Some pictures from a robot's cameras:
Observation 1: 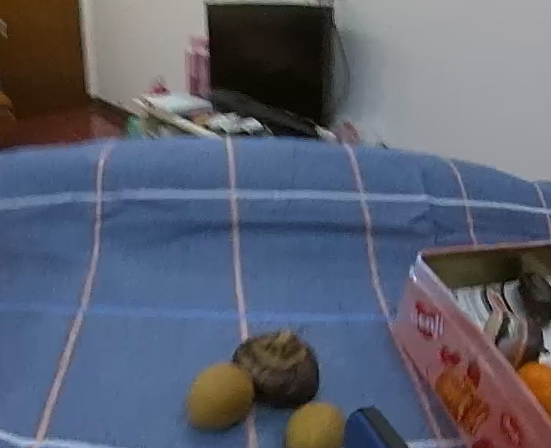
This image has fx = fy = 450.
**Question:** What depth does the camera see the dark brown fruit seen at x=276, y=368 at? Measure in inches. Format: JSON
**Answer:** {"value_in": 7.4}

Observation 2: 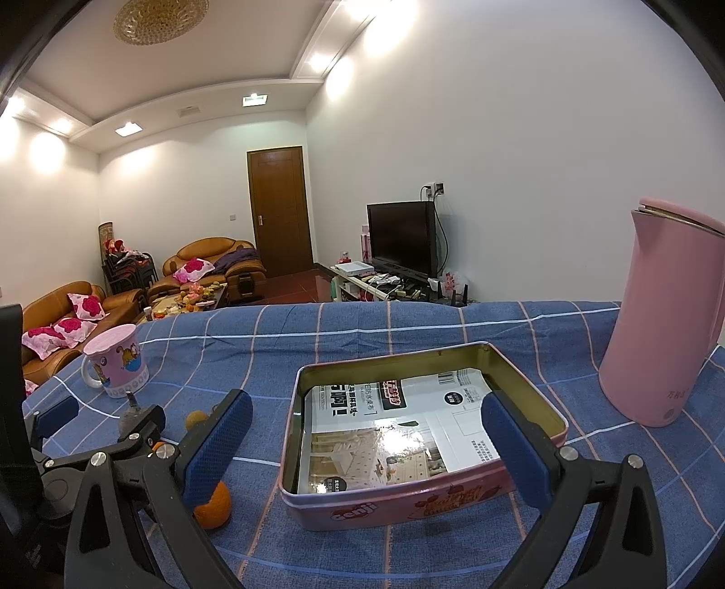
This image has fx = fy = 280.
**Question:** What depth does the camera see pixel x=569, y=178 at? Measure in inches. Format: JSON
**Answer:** {"value_in": 30.5}

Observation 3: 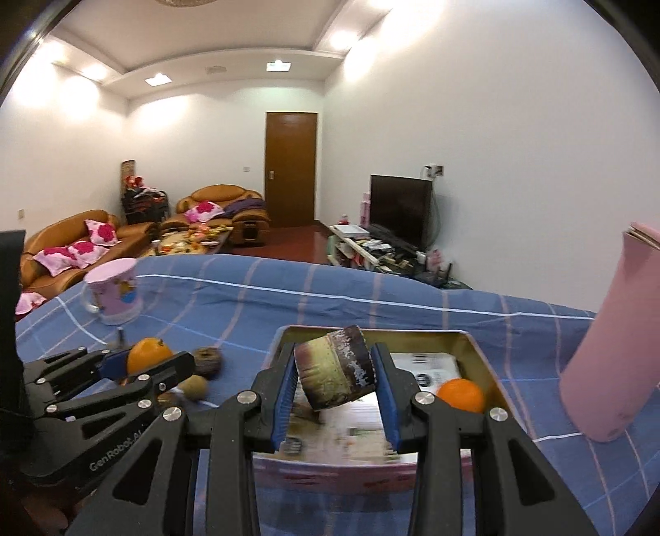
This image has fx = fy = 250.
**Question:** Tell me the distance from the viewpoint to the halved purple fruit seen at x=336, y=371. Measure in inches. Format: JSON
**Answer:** {"value_in": 3.8}

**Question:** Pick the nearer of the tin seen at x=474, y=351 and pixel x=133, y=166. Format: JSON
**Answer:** {"value": "tin seen at x=474, y=351"}

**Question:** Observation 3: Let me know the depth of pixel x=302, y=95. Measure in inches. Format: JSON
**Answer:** {"value_in": 137.0}

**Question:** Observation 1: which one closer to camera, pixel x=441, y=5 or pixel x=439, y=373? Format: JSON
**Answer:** {"value": "pixel x=439, y=373"}

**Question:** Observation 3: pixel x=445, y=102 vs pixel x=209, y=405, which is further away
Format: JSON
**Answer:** {"value": "pixel x=445, y=102"}

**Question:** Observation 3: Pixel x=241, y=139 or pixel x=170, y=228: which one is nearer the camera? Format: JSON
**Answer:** {"value": "pixel x=170, y=228"}

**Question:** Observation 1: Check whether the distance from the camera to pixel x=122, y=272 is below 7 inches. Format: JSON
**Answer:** {"value": false}

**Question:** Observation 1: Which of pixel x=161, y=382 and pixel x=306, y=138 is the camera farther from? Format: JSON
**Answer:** {"value": "pixel x=306, y=138"}

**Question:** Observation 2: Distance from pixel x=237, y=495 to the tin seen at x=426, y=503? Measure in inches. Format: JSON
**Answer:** {"value_in": 5.7}

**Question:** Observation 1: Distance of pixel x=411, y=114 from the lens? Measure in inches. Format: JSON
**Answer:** {"value_in": 56.4}

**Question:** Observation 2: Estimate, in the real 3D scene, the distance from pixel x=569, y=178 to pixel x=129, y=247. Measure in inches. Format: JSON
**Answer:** {"value_in": 195.5}

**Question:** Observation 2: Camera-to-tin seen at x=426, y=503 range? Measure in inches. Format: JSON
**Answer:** {"value_in": 5.5}

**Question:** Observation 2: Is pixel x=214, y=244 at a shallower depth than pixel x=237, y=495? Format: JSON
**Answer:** {"value": false}

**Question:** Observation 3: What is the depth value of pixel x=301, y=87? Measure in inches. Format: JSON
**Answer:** {"value_in": 134.2}

